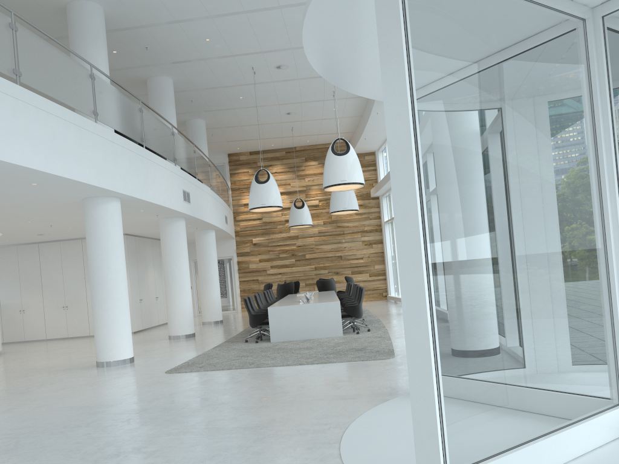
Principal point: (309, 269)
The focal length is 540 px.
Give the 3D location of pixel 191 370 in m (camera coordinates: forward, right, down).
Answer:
(8.38, -1.84, 1.59)

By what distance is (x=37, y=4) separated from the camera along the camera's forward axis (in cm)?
979

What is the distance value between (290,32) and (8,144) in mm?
7080

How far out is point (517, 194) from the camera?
7.65ft

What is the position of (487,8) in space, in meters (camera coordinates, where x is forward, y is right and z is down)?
(2.37, 0.79, -1.16)

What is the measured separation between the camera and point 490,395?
2.46m

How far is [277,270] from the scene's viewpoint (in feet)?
73.5

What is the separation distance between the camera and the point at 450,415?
262 centimetres

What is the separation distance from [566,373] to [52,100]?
51.4 ft

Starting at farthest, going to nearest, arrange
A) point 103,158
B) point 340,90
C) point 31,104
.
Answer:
point 340,90, point 103,158, point 31,104

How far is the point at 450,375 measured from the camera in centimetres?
261

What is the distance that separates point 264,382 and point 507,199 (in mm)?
5198

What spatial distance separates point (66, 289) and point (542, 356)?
16.7 metres

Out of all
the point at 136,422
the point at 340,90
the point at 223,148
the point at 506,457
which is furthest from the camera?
the point at 223,148

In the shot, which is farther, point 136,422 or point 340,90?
point 340,90

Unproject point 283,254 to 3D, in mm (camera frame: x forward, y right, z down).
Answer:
(22404, -1074, -605)

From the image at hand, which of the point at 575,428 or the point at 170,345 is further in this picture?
the point at 170,345

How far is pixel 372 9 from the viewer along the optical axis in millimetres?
3675

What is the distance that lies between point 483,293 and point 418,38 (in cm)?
128

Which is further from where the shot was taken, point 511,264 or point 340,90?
point 340,90

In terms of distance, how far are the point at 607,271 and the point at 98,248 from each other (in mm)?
9075

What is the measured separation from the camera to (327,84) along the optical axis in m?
15.3

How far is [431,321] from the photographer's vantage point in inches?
105
